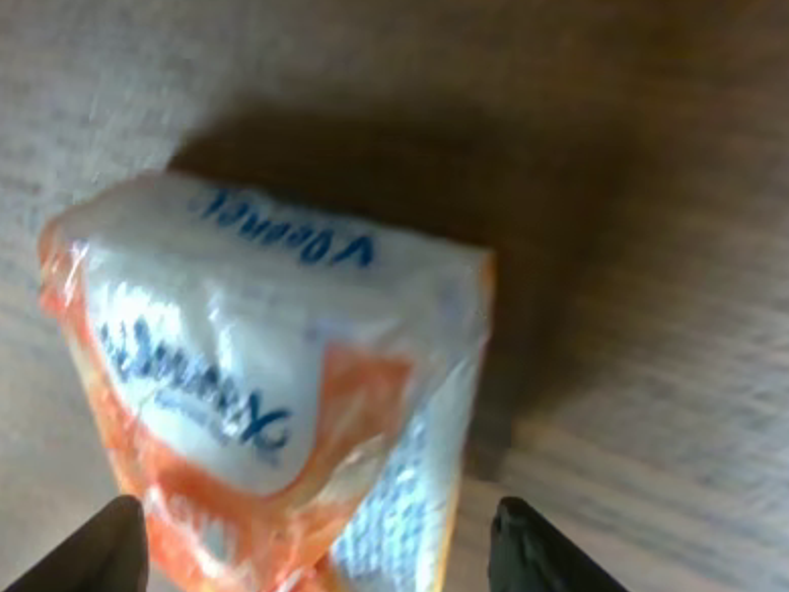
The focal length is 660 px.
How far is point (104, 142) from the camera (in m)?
0.098
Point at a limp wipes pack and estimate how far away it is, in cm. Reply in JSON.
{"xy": [272, 323], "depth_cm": 6.7}
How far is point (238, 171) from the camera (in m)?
0.089
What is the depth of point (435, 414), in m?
0.074
